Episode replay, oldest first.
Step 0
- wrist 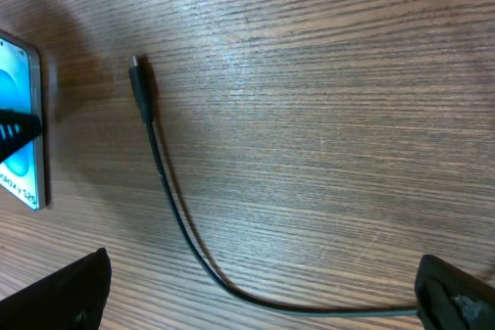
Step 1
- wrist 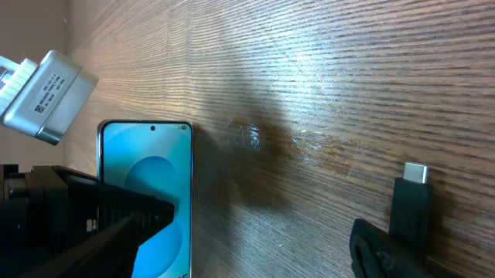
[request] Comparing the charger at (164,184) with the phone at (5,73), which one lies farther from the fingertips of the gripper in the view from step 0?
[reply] the phone
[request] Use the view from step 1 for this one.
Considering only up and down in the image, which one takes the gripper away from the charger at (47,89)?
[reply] down
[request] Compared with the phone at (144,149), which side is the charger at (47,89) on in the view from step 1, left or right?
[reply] left
